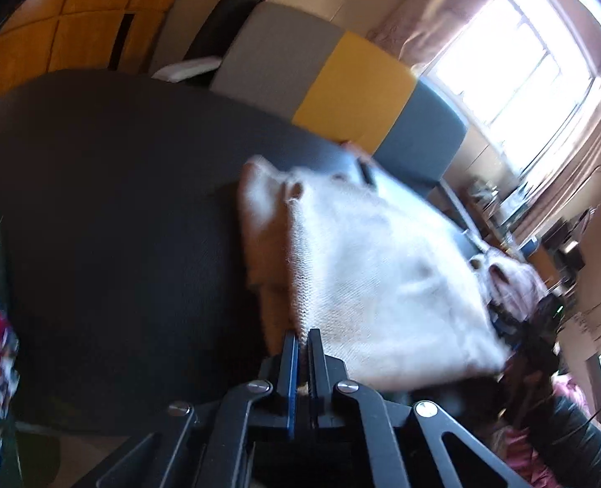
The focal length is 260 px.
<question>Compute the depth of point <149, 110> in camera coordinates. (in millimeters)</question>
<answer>309 mm from the camera.</answer>
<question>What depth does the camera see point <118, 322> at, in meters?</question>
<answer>Close to 0.135 m.</answer>
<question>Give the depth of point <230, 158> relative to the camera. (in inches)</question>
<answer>Point <230, 158> sits about 12.3 in away.</answer>
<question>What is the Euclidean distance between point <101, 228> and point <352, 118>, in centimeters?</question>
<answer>My estimate is 97.1 cm.</answer>
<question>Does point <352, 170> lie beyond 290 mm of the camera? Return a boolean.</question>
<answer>true</answer>
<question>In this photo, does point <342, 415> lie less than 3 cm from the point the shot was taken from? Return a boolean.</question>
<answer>false</answer>
